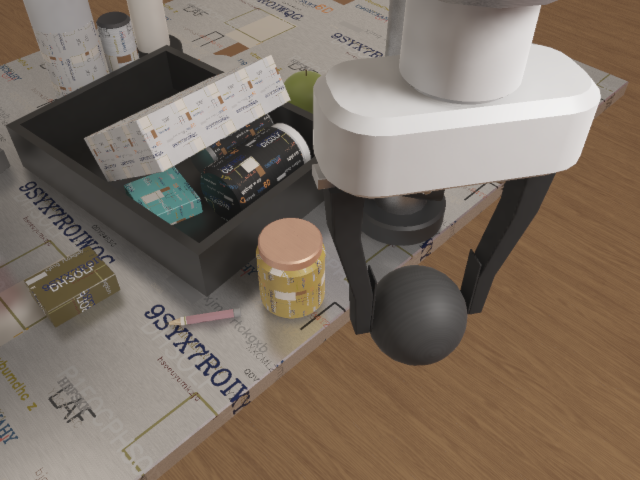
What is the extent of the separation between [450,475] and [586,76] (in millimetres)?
1217

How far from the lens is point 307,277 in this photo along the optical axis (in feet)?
2.269

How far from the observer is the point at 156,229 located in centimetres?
74.9

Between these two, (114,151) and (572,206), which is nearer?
(114,151)

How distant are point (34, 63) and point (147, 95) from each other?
0.271 m

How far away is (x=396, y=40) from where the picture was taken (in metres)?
0.693

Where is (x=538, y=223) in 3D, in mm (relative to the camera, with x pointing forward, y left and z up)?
(1859, -651, 49)

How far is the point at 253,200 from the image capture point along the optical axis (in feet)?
2.656

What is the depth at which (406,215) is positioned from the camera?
0.818 metres

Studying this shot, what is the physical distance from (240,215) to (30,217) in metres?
0.322

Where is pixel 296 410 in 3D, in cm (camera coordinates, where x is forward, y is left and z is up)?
(142.7, 5.4, -39.0)

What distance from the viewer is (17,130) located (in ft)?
2.889

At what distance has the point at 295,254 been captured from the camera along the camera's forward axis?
68.1cm

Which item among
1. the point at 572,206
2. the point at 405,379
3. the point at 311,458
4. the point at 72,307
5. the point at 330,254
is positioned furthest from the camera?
the point at 572,206

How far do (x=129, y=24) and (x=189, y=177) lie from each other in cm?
28.5

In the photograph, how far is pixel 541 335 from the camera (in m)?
1.574

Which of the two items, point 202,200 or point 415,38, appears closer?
point 415,38
